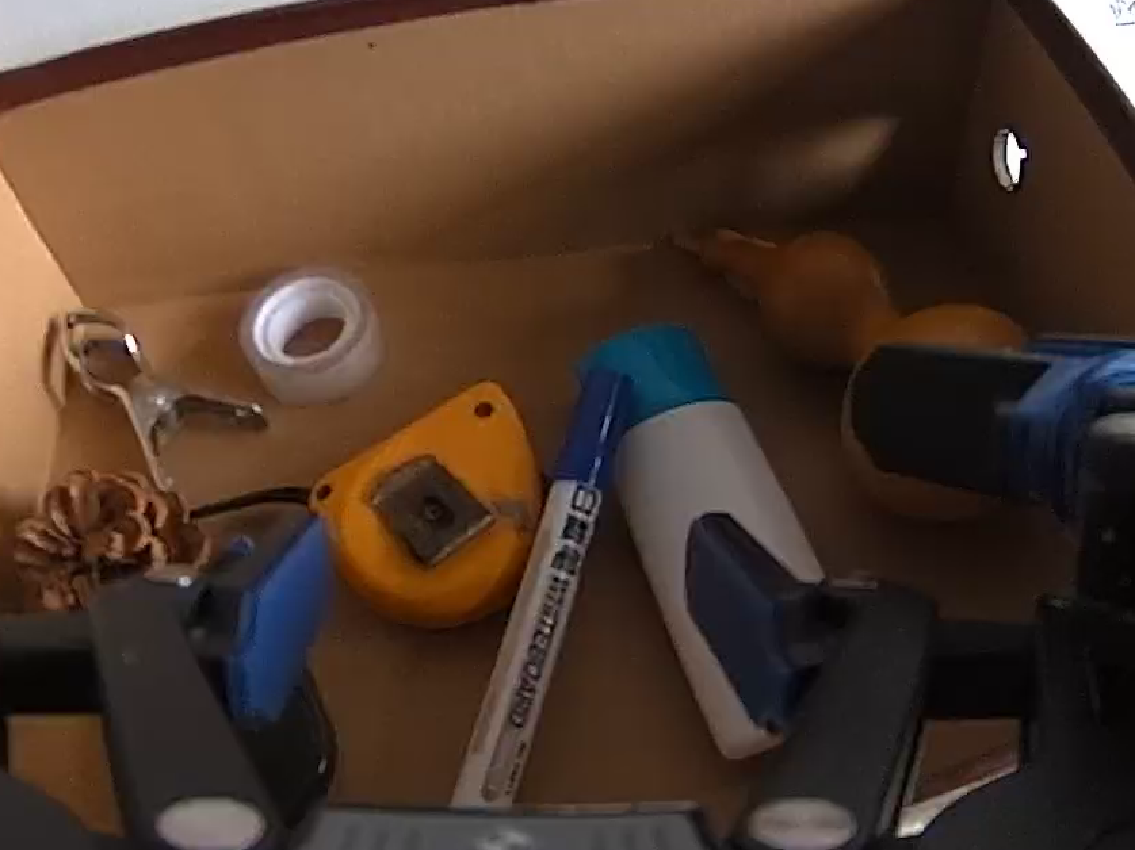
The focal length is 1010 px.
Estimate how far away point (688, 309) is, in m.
0.320
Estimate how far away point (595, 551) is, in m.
0.266
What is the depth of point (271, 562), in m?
0.114
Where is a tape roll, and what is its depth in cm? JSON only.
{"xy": [310, 328], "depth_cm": 32.8}
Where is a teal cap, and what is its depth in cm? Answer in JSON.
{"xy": [662, 371], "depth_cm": 28.1}
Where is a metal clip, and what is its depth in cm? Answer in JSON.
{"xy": [148, 382], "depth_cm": 31.3}
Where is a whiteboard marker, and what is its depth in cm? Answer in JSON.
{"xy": [547, 605], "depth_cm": 23.9}
